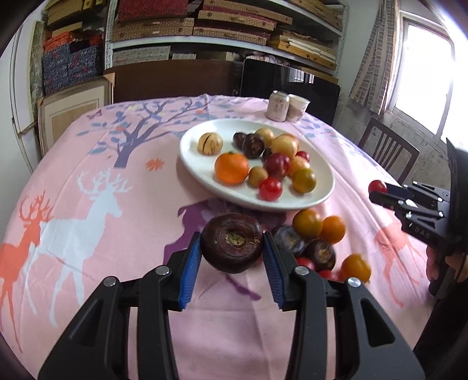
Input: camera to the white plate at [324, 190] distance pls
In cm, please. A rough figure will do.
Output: Approx. 24 cm
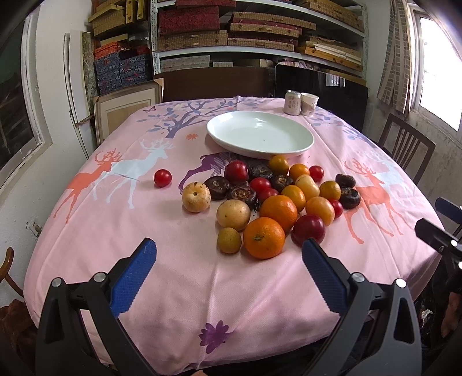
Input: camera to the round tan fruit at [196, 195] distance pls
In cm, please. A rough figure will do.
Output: Approx. 23 cm
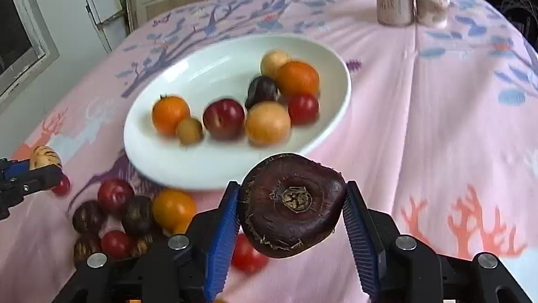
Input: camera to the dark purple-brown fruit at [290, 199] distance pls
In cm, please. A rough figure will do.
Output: Approx. 10 cm
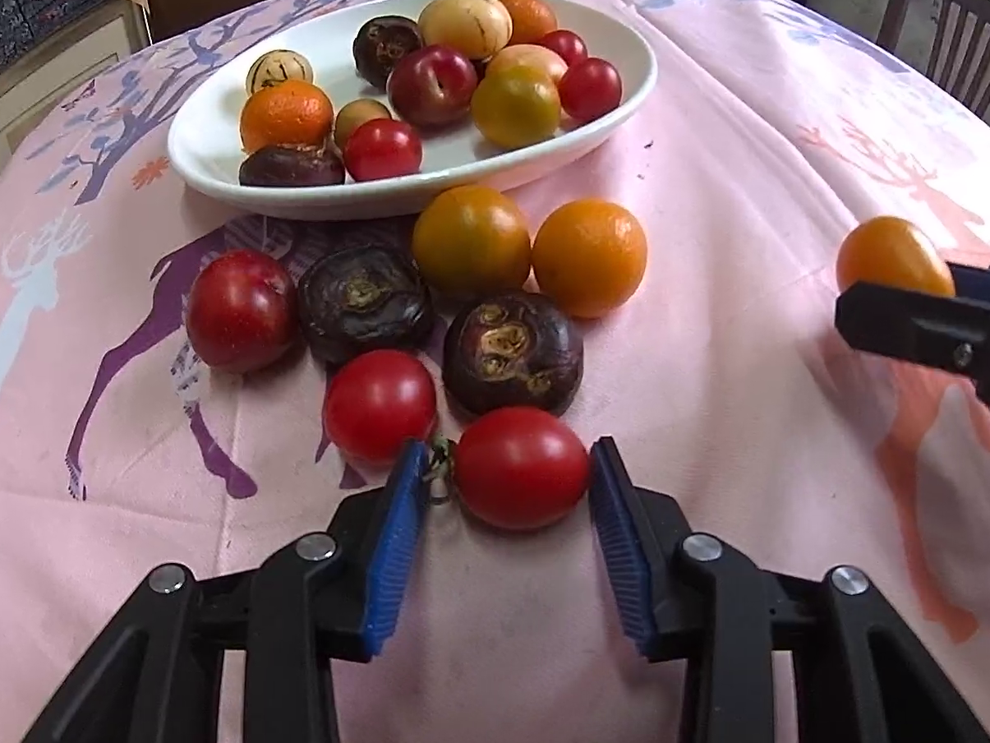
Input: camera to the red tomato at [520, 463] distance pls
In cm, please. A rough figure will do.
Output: Approx. 10 cm
